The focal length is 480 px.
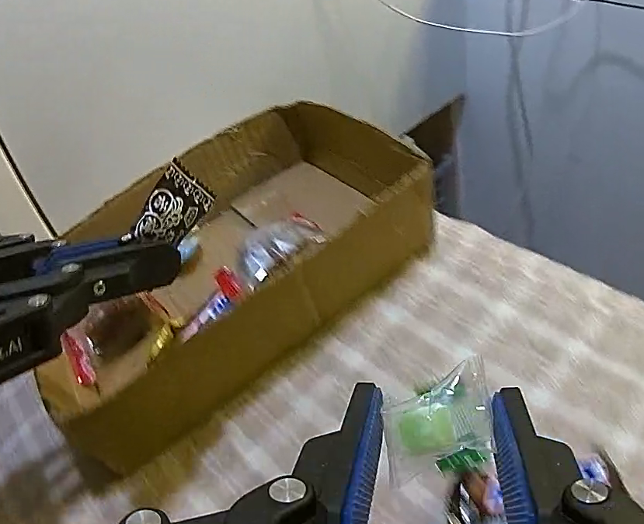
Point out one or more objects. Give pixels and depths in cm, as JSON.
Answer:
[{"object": "green sweet", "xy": [433, 430], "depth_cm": 11.3}]

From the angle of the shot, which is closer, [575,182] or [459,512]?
[459,512]

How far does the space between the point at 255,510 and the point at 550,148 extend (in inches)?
29.00

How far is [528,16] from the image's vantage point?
566mm

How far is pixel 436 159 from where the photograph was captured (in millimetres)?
824

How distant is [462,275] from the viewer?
288 millimetres

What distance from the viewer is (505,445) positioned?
0.311 feet

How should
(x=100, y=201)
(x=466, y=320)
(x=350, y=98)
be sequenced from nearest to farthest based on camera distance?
(x=466, y=320) → (x=100, y=201) → (x=350, y=98)

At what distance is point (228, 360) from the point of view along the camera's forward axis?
244mm

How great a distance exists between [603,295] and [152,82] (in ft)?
1.326

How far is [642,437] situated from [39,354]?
255mm

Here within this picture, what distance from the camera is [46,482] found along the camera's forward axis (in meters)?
0.246

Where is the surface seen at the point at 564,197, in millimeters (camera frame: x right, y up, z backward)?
(390, 109, -703)

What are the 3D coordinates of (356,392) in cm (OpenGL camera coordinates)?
(0.8, -3.2, -11.6)

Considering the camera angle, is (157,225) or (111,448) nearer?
(157,225)

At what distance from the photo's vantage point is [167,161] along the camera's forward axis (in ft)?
1.463

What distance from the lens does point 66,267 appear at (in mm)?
157

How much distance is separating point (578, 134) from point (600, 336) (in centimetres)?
50.4
